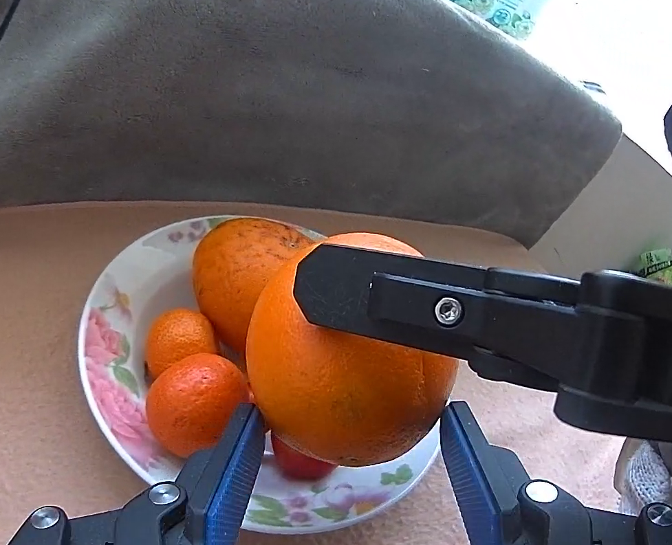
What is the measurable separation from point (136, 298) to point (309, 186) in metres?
0.150

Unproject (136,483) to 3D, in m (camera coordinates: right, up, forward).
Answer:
(-0.083, -0.085, 0.144)

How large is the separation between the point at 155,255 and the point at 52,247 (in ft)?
0.222

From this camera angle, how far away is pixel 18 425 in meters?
0.136

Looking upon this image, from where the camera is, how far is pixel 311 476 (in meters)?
0.159

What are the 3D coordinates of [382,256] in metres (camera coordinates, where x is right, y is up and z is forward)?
(0.009, 0.003, 0.085)

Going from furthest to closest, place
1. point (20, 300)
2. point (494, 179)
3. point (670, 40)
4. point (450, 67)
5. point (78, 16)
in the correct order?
point (670, 40) → point (494, 179) → point (450, 67) → point (20, 300) → point (78, 16)

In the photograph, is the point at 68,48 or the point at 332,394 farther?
the point at 68,48

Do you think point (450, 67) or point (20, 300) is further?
point (450, 67)

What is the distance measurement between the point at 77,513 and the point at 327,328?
13.2 centimetres

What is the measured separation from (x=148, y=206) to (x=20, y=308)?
10.4 centimetres

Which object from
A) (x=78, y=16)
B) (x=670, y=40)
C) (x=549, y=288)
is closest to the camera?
(x=549, y=288)

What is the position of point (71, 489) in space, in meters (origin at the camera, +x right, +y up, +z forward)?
(-0.108, -0.085, 0.129)

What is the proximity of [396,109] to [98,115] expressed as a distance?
0.184 metres

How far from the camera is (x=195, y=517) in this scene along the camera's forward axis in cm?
6.6

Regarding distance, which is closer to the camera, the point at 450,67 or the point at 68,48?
the point at 68,48

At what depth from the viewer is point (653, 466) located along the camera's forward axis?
8.3 centimetres

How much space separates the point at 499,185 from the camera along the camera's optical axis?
1.181 feet

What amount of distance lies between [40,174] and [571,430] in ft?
1.250

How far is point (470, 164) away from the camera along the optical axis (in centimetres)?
32.9

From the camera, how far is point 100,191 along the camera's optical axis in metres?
0.223

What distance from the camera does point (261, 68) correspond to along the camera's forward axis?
20.8 centimetres

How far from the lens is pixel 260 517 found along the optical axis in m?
0.128
